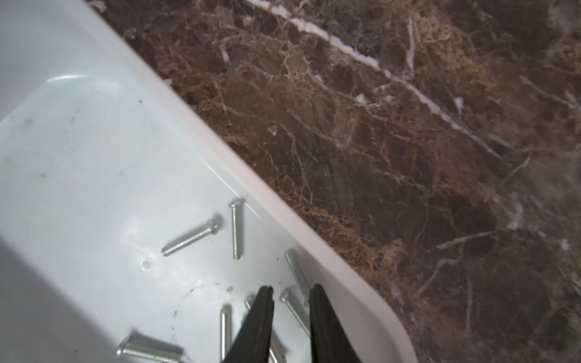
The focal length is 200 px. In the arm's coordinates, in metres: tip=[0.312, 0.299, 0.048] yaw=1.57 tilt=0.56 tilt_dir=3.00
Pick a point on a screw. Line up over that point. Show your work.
Screw: at (206, 230)
Where the gripper would land: (284, 274)
Gap right in the picture: about -0.048 m
Gap up in the picture: about 0.026 m
Picture right, in the arm's axes = (cos(yaw), sin(yaw)) = (cos(1.57), sin(1.57)) = (0.001, 1.000)
Picture up, in the arm's axes = (-sin(yaw), cos(yaw)) = (-1.000, 0.001)
Move = gap right * picture right + gap up * picture up = -0.048 * (0.001, 1.000) + 0.026 * (-1.000, 0.001) = (-0.026, -0.048) m
New position = tip + move = (0.312, 0.299) + (-0.026, -0.048) = (0.286, 0.251) m
Distance to move = sqrt((-0.026)^2 + (-0.048)^2) = 0.055 m
Lined up before moving (within 0.02 m)? 0.055 >= 0.02, so no
